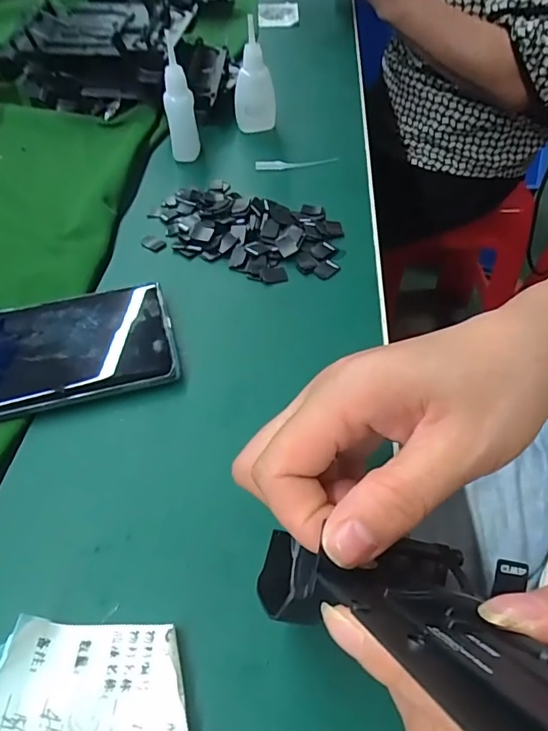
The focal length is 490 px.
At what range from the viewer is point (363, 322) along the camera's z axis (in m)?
0.279

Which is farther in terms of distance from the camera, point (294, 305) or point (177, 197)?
point (177, 197)

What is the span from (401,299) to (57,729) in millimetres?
1450

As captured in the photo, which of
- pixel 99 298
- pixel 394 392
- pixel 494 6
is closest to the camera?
pixel 394 392

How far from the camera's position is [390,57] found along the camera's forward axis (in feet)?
2.479

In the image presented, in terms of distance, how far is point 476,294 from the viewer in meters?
1.440

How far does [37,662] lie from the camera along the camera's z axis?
0.166m

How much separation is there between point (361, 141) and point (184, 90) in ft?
0.501

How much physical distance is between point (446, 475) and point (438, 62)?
2.172 ft

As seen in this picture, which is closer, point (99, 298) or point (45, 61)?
point (99, 298)

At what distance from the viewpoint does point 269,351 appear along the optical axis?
0.269 metres

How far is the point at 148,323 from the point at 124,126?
0.249m

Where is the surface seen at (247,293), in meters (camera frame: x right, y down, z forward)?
(-0.016, -0.043, 0.294)

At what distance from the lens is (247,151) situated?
414 millimetres

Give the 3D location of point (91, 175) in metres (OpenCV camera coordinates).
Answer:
(-0.136, -0.142, 0.366)

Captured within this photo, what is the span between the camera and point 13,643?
0.539 ft

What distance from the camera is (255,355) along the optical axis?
0.268m

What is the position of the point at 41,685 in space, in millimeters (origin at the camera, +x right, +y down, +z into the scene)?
(-78, 107, 163)

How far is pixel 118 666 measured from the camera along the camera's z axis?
0.553 feet

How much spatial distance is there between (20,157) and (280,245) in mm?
246

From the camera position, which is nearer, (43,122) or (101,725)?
(101,725)

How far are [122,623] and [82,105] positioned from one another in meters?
0.454

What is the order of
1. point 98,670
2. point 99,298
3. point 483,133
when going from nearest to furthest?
point 98,670
point 99,298
point 483,133
